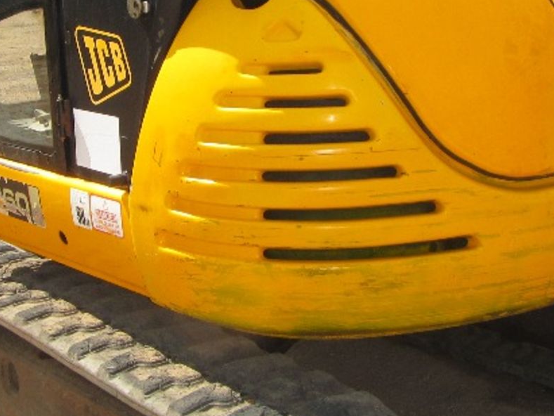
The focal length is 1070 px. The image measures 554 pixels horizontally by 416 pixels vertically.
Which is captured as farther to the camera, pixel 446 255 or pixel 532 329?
pixel 532 329

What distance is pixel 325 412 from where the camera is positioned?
257 centimetres

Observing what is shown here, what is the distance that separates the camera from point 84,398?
320 centimetres

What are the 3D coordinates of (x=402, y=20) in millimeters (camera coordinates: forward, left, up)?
(2430, -285, 426)

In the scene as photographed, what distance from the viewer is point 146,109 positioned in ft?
8.87

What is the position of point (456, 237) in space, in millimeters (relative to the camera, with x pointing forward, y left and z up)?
(2498, -412, -67)

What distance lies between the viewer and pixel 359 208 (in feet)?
7.93

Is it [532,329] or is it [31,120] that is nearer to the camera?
[31,120]

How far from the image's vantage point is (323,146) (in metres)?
2.38

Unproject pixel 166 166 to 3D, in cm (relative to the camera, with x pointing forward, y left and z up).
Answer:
(256, 26, 10)

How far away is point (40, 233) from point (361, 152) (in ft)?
4.21

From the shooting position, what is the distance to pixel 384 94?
94.4 inches

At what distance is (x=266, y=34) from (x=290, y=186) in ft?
1.16

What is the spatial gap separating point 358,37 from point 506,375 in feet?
6.86

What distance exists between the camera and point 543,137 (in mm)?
2521

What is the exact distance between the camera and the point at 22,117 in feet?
11.2

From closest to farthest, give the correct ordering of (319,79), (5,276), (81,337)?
(319,79) < (81,337) < (5,276)

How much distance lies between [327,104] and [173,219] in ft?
1.58

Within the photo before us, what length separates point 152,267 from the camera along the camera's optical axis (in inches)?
106

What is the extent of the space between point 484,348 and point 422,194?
173 centimetres

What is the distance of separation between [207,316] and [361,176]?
1.76 feet

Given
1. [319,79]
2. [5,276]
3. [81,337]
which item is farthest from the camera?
[5,276]

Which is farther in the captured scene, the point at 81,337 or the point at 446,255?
the point at 81,337
